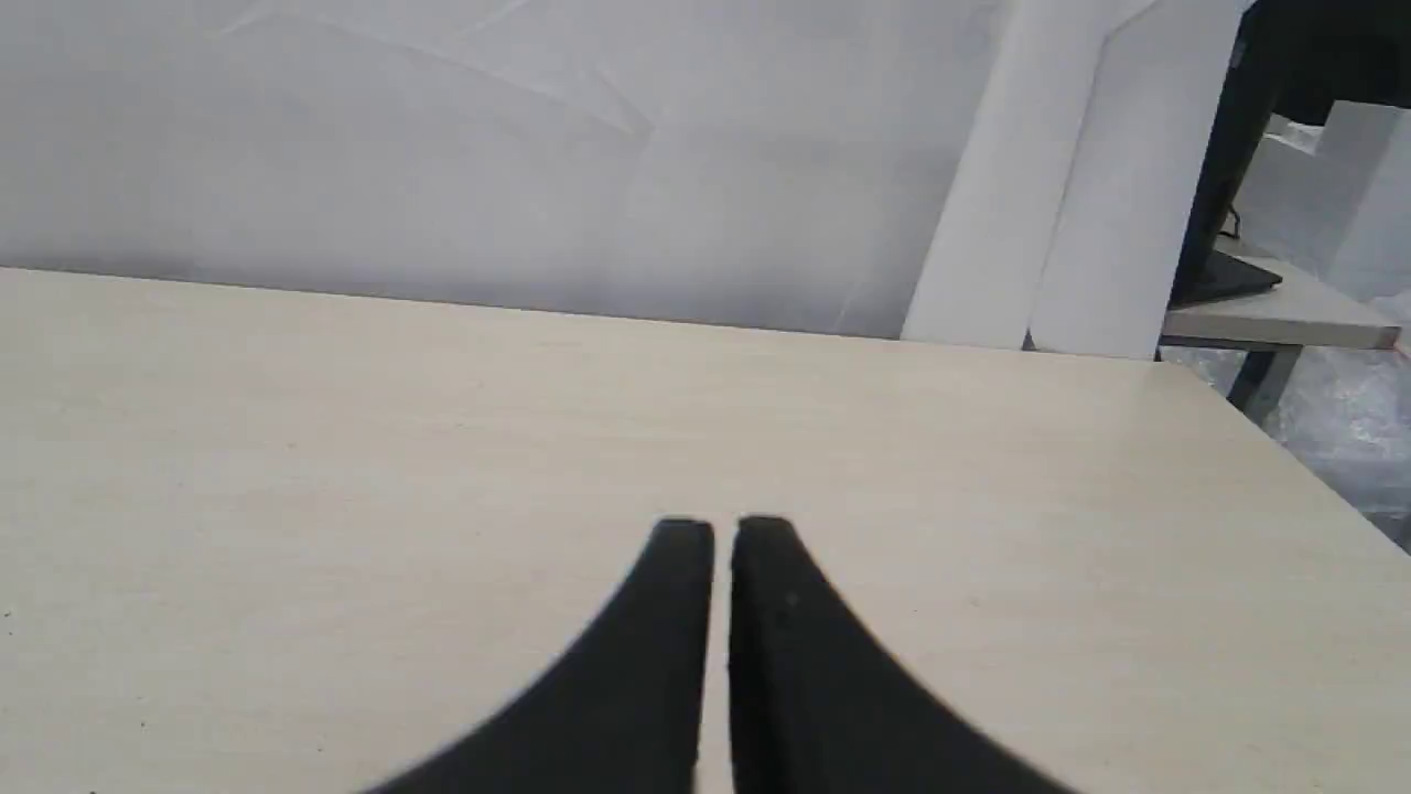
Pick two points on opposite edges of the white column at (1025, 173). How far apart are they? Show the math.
Physical size: about 8.0 cm
Edges: (962, 155), (1065, 186)
Apparent size = sqrt((1065 - 962)^2 + (186 - 155)^2) = 108 px
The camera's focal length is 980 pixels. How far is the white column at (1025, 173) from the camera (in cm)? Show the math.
Distance = focal length * physical size / apparent size = 980 * 8.0 / 108 = 72.6 cm
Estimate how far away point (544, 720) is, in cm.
7.2
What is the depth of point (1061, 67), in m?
0.691
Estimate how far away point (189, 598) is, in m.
0.396
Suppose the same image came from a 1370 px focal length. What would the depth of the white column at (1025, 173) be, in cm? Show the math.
Distance = focal length * physical size / apparent size = 1370 * 8.0 / 108 = 101.5 cm
